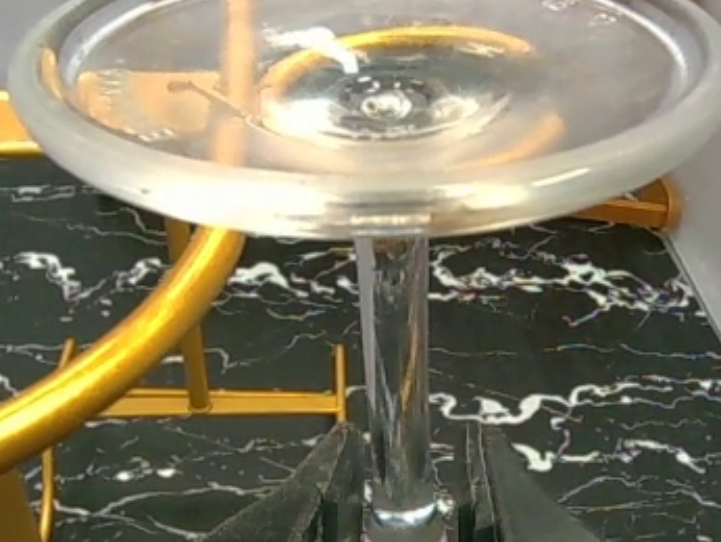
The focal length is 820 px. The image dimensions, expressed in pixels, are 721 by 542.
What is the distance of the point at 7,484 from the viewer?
12.3cm

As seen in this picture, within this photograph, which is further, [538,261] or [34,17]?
[34,17]

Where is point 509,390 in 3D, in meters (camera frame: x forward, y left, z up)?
(0.535, -0.099, -0.080)

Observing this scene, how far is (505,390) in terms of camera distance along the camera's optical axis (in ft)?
1.755

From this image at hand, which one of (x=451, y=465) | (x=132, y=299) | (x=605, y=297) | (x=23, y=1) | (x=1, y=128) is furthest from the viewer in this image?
(x=23, y=1)

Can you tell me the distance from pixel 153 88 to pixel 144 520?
389 millimetres

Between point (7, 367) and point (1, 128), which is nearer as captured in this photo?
point (1, 128)

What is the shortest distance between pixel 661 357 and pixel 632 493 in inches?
5.40

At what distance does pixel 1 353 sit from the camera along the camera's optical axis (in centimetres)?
52.4

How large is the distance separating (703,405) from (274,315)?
30.4cm

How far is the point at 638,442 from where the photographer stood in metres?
0.507

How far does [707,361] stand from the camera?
22.75 inches

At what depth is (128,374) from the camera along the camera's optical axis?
64mm

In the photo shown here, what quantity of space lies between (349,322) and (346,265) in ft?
0.215

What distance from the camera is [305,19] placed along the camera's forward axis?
9.8cm

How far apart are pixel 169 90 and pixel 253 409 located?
14.52 inches

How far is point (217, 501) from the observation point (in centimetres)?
44.8

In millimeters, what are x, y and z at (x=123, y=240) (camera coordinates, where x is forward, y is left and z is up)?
(626, 170, 21)

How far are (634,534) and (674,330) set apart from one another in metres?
0.205

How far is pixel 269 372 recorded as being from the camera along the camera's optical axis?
1.742 feet

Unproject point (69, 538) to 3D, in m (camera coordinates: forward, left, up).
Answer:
(0.423, 0.146, -0.136)

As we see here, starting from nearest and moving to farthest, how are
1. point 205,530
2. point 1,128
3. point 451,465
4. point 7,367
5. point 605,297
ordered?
point 1,128 → point 205,530 → point 451,465 → point 7,367 → point 605,297
